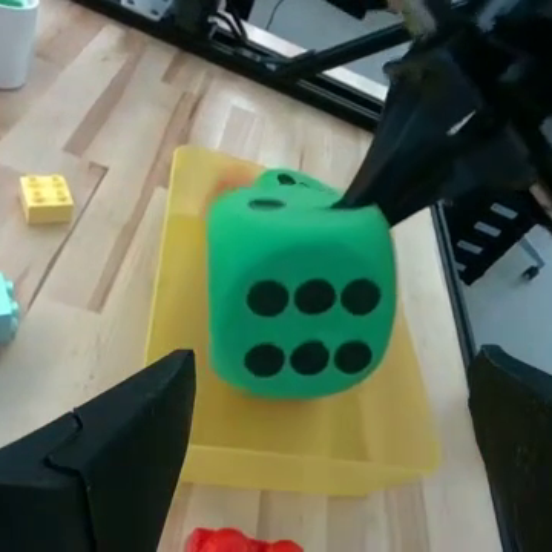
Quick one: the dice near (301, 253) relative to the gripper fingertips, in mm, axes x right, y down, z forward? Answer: (-3, -30, 85)
